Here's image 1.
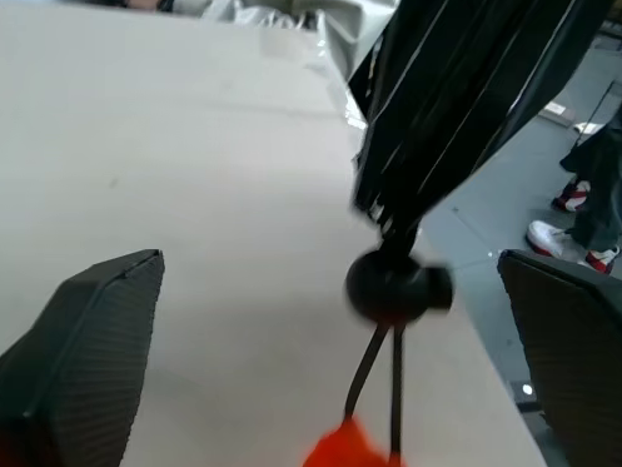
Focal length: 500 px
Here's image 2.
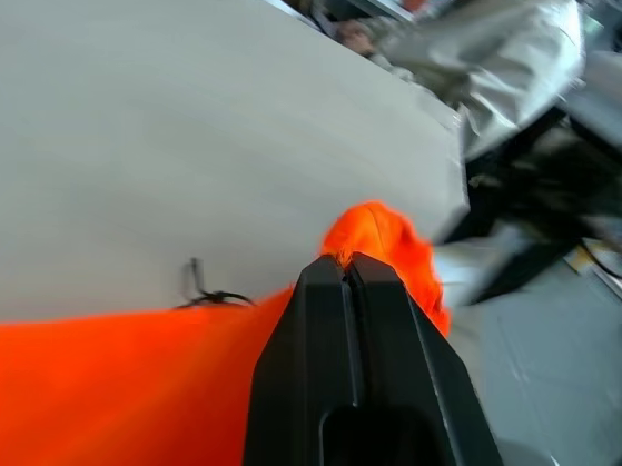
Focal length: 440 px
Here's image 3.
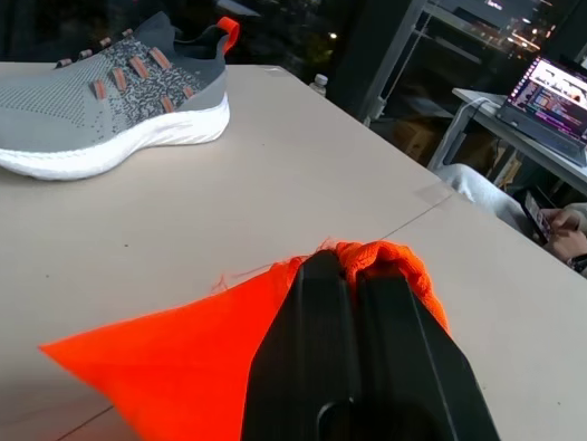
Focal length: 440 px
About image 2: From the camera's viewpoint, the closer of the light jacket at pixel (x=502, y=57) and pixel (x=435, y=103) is pixel (x=435, y=103).
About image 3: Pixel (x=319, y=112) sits 68.9 centimeters from the camera.
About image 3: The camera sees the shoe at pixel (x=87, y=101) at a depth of 33.8 centimeters.
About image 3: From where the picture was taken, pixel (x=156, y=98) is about 38.0 centimeters away.
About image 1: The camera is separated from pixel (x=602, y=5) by 9.4 centimeters.
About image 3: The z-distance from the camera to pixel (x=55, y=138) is 31.8 centimeters.
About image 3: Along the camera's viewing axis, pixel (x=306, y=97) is 72.1 centimeters out.
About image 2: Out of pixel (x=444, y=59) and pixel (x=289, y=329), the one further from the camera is pixel (x=444, y=59).
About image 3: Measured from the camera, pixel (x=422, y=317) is 7.0 centimeters away.
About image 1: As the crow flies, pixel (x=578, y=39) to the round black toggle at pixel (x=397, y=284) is 5.8 centimeters.
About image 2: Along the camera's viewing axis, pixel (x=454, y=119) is 65.1 centimeters out.
